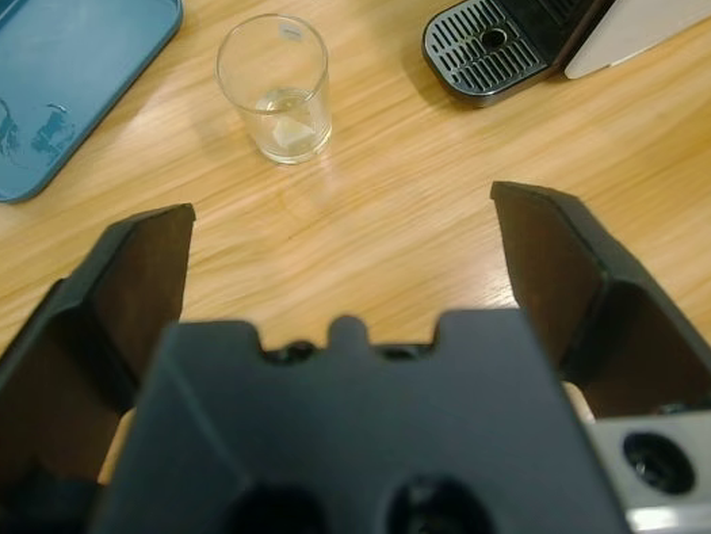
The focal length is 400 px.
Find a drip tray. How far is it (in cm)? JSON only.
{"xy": [481, 53], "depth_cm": 31.4}
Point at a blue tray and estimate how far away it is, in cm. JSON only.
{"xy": [26, 83], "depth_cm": 35.5}
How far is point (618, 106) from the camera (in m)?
0.324
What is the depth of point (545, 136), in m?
0.322
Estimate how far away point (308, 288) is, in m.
0.302
